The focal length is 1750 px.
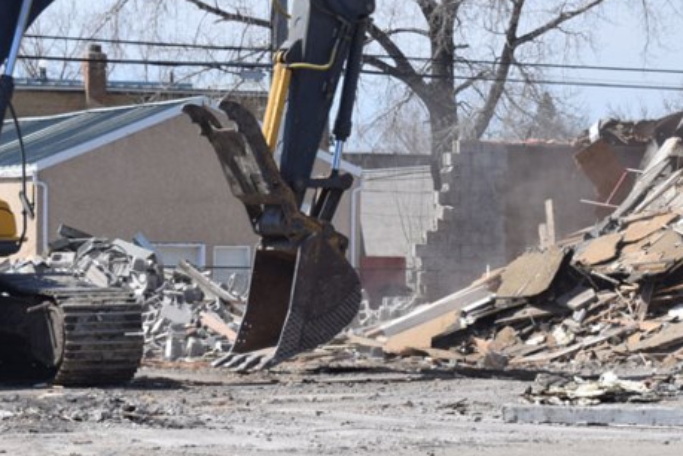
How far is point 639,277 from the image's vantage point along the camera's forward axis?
20.2 metres

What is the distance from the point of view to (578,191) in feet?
99.7

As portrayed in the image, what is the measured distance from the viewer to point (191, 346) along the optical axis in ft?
69.5

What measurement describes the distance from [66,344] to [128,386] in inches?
37.0

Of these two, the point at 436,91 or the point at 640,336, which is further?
the point at 436,91

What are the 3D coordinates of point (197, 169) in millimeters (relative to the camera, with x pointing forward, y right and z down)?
(38985, -3216, -1308)

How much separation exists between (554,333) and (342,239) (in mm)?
4335

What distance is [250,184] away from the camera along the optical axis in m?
16.5

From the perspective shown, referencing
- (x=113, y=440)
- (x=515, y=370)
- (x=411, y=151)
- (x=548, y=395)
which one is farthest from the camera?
(x=411, y=151)

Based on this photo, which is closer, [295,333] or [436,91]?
[295,333]

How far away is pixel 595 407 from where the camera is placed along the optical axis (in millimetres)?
13564

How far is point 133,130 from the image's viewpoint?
37.8 metres

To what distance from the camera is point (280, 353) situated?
53.2 feet

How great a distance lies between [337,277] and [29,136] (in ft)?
81.6

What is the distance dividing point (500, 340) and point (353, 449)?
9136 millimetres

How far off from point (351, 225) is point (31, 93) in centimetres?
2038

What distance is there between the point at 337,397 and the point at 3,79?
407 centimetres

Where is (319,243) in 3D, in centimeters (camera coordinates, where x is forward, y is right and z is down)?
(1641, -21, 15)

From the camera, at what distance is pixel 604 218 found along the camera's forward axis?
25662 millimetres

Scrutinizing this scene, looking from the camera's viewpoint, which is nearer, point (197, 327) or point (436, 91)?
point (197, 327)

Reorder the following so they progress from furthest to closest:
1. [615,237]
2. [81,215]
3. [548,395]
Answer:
[81,215]
[615,237]
[548,395]

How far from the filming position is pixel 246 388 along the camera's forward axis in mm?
16319

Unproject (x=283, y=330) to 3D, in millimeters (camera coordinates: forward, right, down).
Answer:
(16136, -533, 934)
